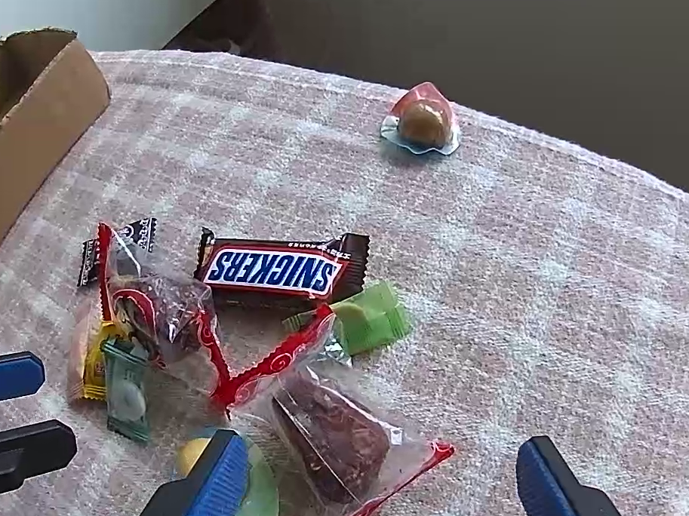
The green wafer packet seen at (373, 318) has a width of 29 millimetres.
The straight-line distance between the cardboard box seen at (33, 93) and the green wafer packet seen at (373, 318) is 253 millimetres.
